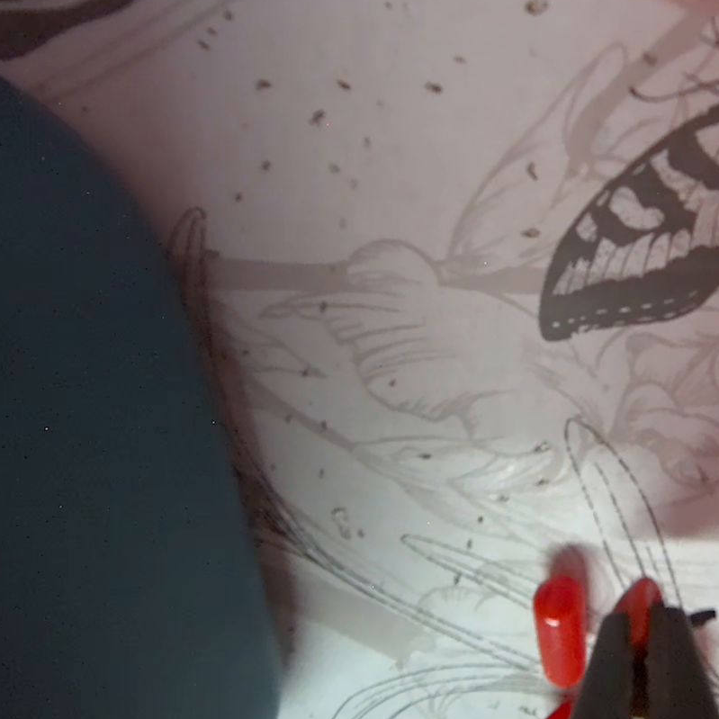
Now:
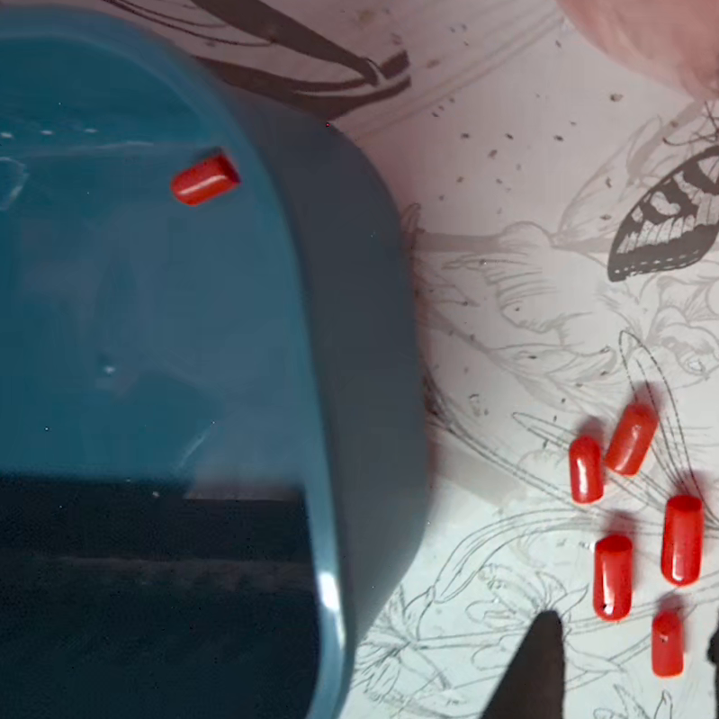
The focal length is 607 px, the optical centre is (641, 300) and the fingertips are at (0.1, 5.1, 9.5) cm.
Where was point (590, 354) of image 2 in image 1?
[519, 453]
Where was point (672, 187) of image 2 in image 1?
[649, 179]
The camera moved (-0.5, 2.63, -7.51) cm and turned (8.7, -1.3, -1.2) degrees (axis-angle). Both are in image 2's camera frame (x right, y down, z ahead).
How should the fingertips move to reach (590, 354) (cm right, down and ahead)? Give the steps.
Same point in image 1: (519, 453)
Lens distortion: small
With the camera's turn undone = (519, 453) rotated by (-8.7, 1.3, 1.2) degrees = (523, 552)
Disparity in y = 552 - 354 = 198 px
Pixels from centre = 552 - 300 = 252 px
Depth = (focal length * move down - pixels from centre * move ahead) / disparity = (607 * 2.63 - 252 * (-7.51)) / 198 = (1596.41 - (-1892.52)) / 198 = 3488.93 / 198 = 17.6 cm
Right of the camera ~ -1.5 cm
Down from the camera ~ 1.4 cm
Offset = (right, down, depth) - fingertips = (-1.5, 1.4, 17.6) - (0.1, 5.1, 9.5) = (-1.6, -3.7, 8.1) cm
Between the fingers? no
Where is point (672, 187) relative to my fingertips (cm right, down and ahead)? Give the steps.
Same point in image 1: (649, 179)
Lens distortion: small
With the camera's turn undone = (649, 179) rotated by (-8.7, 1.3, 1.2) degrees = (664, 273)
Disparity in y = 273 - 187 = 86 px
Pixels from centre = 273 - 300 = -27 px
Depth = (focal length * move down - pixels from centre * move ahead) / disparity = (607 * 2.63 - (-27) * (-7.51)) / 86 = (1596.41 - 202.77) / 86 = 1393.64 / 86 = 16.2 cm
Right of the camera ~ 0.8 cm
Down from the camera ~ -2.8 cm
Offset = (right, down, depth) - fingertips = (0.8, -2.8, 16.2) - (0.1, 5.1, 9.5) = (0.7, -7.9, 6.7) cm
Between the fingers? no
